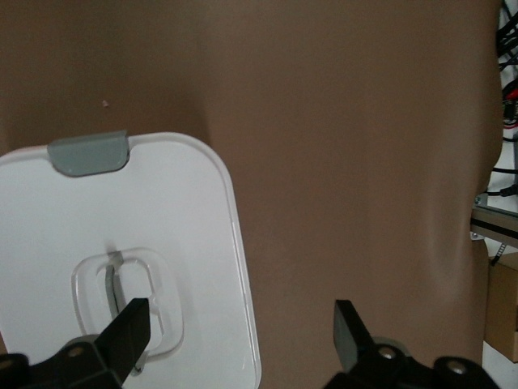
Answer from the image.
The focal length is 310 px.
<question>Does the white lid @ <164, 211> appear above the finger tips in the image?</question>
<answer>yes</answer>
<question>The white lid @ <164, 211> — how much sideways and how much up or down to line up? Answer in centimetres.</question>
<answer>left 8.0 and up 3.9</answer>
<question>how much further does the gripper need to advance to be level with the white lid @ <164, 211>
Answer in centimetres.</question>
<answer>13.2</answer>
